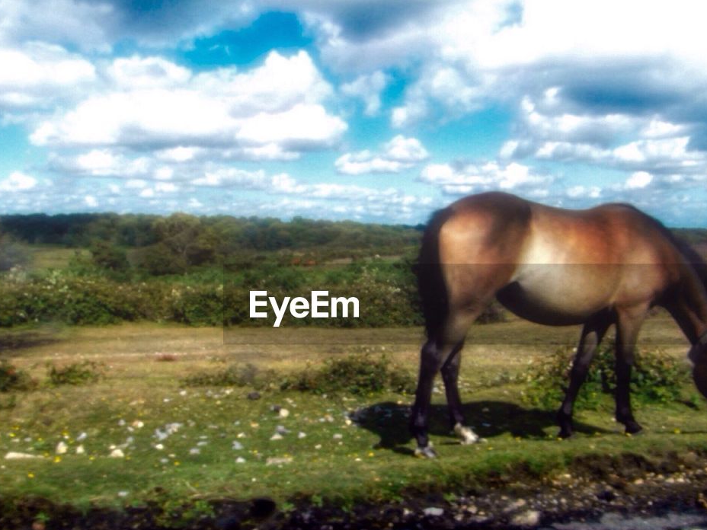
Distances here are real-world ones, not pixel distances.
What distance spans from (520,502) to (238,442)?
2646mm

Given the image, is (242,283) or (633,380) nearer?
(633,380)

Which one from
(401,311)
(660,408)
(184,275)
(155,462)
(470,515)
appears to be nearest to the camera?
(470,515)

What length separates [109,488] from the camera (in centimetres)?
504

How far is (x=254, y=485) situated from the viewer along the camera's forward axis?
5025 millimetres

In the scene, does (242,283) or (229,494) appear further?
(242,283)

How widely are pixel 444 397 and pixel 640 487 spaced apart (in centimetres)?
352

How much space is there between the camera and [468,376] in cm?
1012

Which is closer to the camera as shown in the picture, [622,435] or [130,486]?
[130,486]

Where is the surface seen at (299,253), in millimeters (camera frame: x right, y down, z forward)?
(-1119, -221, 16401)

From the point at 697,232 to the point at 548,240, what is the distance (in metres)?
2.81

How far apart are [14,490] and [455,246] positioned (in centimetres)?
362

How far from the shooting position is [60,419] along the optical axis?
7378mm

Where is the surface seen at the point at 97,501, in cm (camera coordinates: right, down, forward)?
(-155, 144, 479)

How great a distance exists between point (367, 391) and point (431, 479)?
3.63 meters

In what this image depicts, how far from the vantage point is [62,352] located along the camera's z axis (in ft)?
50.2

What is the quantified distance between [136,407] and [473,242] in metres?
3.70

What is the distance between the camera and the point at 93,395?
26.3ft

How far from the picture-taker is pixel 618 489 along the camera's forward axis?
5363 millimetres

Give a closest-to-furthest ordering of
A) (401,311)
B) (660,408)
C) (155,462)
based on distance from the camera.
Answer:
(155,462) < (660,408) < (401,311)

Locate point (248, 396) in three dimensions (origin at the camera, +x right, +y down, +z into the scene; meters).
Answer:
(-1.09, 1.37, 8.24)

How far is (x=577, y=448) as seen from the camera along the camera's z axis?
586 centimetres

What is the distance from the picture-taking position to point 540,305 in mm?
6761
